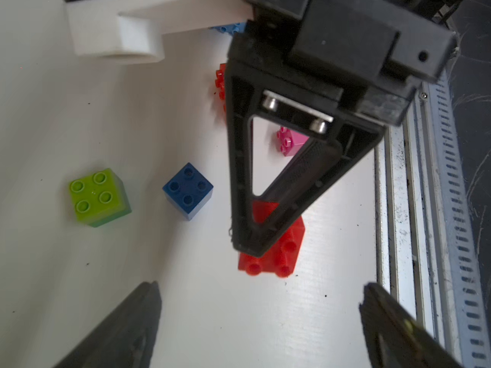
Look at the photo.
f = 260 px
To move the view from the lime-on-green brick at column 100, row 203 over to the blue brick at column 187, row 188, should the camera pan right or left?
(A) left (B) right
(B) right
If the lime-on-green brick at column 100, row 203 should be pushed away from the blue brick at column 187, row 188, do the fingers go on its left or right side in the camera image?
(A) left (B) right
(B) right
